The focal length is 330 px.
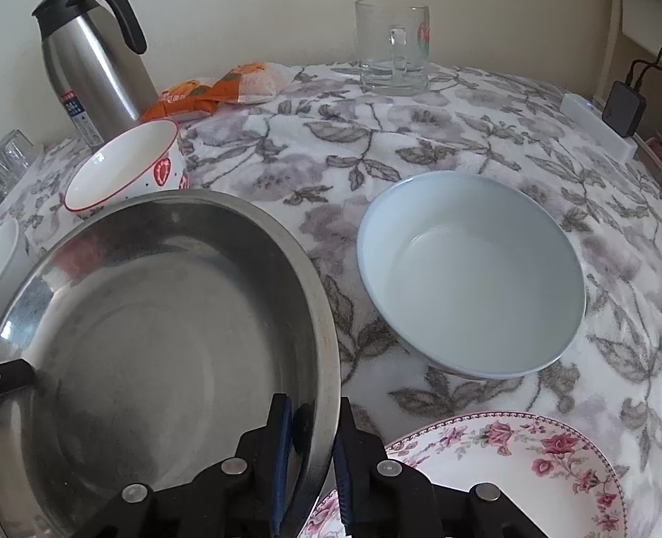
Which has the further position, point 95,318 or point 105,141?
point 105,141

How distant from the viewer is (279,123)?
0.300m

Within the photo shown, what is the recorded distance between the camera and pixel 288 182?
25.7 centimetres

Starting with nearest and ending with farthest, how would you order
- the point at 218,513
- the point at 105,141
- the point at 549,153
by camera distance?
the point at 218,513 < the point at 549,153 < the point at 105,141

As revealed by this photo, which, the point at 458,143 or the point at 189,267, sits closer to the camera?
the point at 189,267

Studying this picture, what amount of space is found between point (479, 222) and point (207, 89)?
1.139ft

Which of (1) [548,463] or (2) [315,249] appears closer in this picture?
(1) [548,463]

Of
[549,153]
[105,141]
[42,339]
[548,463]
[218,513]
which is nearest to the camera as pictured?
[218,513]

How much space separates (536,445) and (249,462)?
0.133 metres

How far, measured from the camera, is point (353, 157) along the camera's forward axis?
26.7 cm

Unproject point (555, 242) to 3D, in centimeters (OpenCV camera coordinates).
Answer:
(12.0, -1.9, 14.4)

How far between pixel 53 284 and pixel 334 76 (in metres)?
0.398

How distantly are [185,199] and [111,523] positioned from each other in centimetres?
16.5

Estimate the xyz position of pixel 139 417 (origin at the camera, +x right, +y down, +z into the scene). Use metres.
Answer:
(-0.099, 0.073, 0.133)

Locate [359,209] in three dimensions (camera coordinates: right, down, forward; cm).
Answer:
(2.0, -4.3, 23.1)

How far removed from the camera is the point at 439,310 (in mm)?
158

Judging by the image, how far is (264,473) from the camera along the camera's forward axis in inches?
2.79

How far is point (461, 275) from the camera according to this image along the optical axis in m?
0.165

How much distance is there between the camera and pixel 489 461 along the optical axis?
12.3 centimetres

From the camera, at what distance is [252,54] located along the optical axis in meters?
0.433

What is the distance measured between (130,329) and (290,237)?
0.361 feet

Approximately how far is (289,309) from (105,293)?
0.134 meters

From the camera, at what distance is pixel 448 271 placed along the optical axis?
0.548 feet
